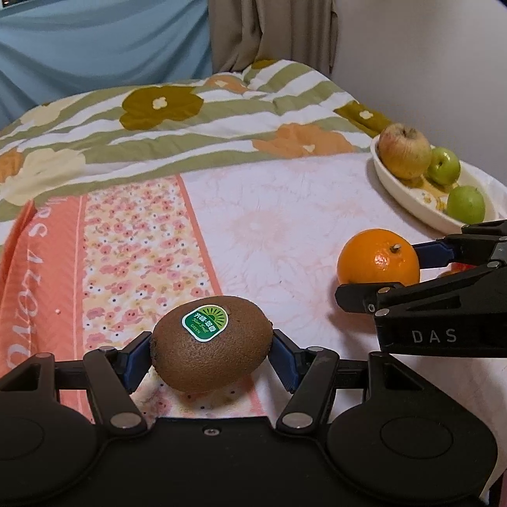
left or right: which way does the kiwi seen at (x=211, y=347) go to reach the blue cloth seen at (x=87, y=50)? Answer in JSON. -> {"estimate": "left"}
Is the width of the kiwi seen at (x=211, y=347) greater than 2 cm? Answer in JSON. -> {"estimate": true}
If the robot picked up the blue cloth seen at (x=87, y=50), which way would it have to carry it in the image to reach the kiwi seen at (x=211, y=347), down or up? Answer in JSON. -> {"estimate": "down"}
Look at the kiwi seen at (x=211, y=347). Is the blue cloth seen at (x=87, y=50) farther from the camera than that, or closer? Answer in JSON. -> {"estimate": "farther"}
